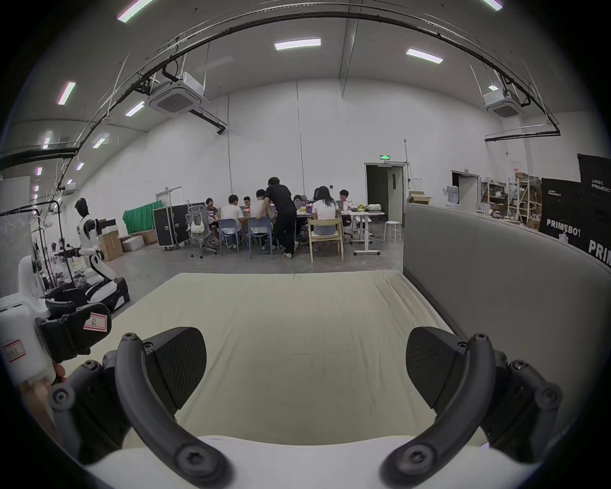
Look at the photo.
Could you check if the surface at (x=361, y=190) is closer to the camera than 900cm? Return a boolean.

true

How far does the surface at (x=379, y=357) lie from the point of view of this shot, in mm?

Maybe 560mm.

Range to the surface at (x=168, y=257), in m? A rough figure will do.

3.78m or so.

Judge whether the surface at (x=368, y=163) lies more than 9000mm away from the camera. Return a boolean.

false

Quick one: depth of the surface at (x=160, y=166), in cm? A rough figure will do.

569cm.

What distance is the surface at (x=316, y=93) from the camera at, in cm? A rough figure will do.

480cm.

